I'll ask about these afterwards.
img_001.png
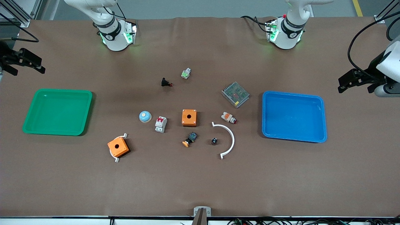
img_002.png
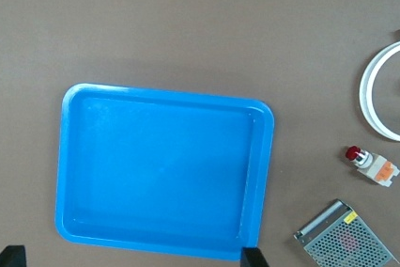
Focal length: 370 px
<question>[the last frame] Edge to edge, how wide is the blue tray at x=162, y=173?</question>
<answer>~0.336 m</answer>
